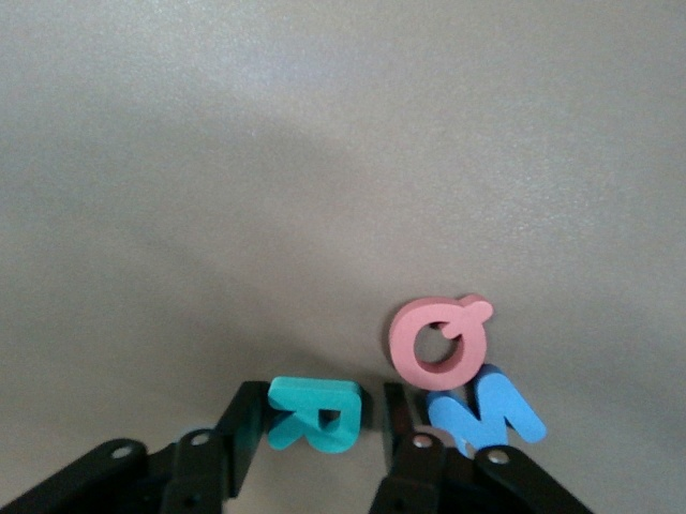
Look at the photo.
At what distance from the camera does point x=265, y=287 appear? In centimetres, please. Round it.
That's 15 centimetres.
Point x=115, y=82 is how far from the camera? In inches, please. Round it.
I'd estimate 5 inches.
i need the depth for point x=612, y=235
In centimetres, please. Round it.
Looks like 14 centimetres.
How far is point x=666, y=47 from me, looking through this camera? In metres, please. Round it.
About 0.13 metres from the camera.
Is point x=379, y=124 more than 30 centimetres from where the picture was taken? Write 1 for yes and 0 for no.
0
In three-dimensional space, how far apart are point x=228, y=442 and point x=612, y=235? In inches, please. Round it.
Roughly 6 inches.
